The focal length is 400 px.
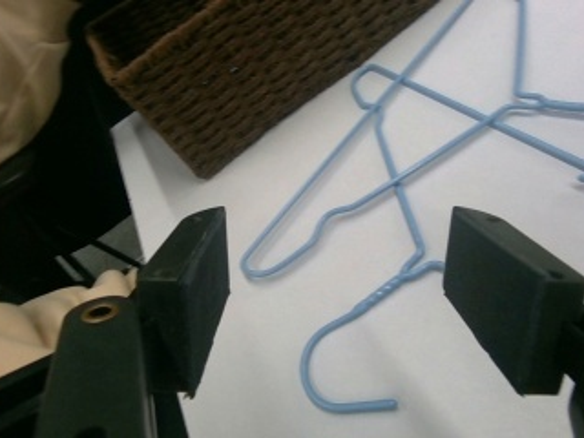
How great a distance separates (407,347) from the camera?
0.205 m

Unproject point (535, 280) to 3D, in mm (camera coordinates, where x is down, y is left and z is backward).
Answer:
(11, -44, -70)

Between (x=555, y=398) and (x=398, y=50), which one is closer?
(x=555, y=398)

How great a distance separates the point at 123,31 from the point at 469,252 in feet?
1.786

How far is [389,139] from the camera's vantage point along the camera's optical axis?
30.4cm

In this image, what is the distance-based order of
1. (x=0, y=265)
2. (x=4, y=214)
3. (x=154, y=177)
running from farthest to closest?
(x=0, y=265), (x=4, y=214), (x=154, y=177)

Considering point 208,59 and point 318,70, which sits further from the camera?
point 318,70

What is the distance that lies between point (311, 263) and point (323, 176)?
79 millimetres

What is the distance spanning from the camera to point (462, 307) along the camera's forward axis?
94 millimetres

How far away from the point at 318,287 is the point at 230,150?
18.1 centimetres

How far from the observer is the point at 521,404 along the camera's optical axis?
0.168 m

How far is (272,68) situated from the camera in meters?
0.353

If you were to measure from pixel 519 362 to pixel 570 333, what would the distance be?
0.011 meters

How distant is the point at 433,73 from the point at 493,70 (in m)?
0.047

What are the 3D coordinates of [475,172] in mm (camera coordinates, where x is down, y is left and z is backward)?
(-30, -117, -250)

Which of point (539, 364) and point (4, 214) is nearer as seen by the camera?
point (539, 364)

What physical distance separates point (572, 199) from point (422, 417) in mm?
140

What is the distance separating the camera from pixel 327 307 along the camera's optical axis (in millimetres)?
242

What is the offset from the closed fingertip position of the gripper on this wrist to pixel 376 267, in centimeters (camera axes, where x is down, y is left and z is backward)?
(2.3, -4.1, -13.0)

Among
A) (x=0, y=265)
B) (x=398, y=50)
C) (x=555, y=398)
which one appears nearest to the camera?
(x=555, y=398)

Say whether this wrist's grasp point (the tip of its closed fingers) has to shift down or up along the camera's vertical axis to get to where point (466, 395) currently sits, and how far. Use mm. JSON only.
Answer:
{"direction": "down", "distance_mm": 75}

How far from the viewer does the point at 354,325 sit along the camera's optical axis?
0.226 metres

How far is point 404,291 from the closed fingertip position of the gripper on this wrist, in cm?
12.9

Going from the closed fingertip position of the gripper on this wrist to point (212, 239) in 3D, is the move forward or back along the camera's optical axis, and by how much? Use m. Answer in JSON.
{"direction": "back", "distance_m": 0.024}

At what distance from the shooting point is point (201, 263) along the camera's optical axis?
0.261 ft

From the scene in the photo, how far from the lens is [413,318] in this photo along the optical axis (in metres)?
0.213

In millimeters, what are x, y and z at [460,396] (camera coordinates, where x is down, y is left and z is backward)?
(82, -78, -180)
